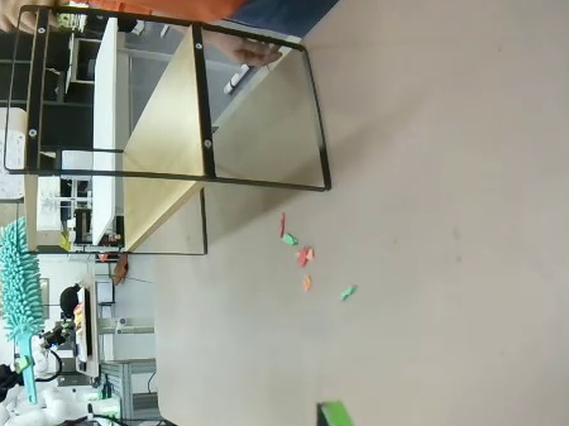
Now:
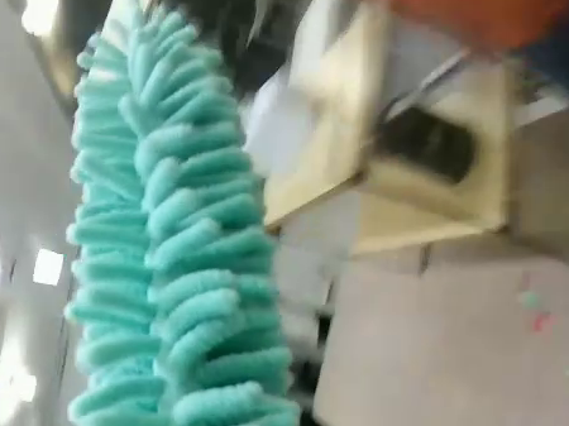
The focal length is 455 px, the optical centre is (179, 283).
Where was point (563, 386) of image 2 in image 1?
[341, 309]
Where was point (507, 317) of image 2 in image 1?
[279, 264]
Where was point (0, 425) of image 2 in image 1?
out of view
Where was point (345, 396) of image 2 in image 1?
[179, 390]
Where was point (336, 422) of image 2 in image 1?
[178, 418]
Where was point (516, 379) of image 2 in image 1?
[300, 319]
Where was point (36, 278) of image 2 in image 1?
out of view
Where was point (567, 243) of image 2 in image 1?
[312, 172]
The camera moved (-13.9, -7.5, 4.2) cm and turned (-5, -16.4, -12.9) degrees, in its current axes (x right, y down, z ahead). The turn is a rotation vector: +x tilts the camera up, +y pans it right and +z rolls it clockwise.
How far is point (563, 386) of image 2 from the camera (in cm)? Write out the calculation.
Same point in image 1: (341, 309)
Lens distortion: too large to triangulate
Estimated depth ≈ 38.6 cm
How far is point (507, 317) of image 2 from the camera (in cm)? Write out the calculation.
Same point in image 1: (279, 264)
Lens distortion: too large to triangulate
Estimated depth ≈ 51.9 cm
